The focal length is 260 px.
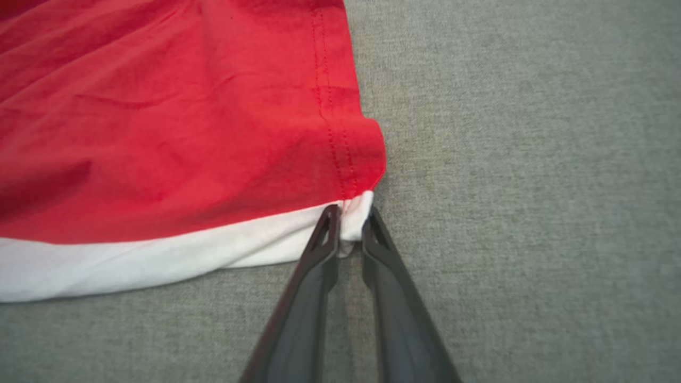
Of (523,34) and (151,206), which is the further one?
(523,34)

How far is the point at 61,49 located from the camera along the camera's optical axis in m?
0.134

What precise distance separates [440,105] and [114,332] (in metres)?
0.150

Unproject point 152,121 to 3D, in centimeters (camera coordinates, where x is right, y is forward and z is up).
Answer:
(-8.2, 11.3, 3.0)

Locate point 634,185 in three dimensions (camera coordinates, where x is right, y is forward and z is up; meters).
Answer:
(0.104, 0.088, 0.001)

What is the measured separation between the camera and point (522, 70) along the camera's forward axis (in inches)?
4.39

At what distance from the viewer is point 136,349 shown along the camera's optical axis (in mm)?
88

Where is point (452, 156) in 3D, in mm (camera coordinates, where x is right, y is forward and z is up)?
(42, 99, 12)

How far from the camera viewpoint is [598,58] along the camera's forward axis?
4.41 inches

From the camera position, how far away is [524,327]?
7.8 centimetres

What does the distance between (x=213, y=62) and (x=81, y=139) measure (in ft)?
0.209

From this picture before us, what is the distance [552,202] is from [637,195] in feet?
0.101

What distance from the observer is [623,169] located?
9.1 centimetres

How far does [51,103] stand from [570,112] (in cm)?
22.4

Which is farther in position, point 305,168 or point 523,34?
point 523,34

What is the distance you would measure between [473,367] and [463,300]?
0.74 inches

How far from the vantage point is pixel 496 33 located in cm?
12.3

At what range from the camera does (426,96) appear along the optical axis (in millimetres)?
110

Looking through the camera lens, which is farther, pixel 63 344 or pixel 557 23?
pixel 557 23

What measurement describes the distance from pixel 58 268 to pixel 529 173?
17.9cm

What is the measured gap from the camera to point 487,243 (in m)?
0.087
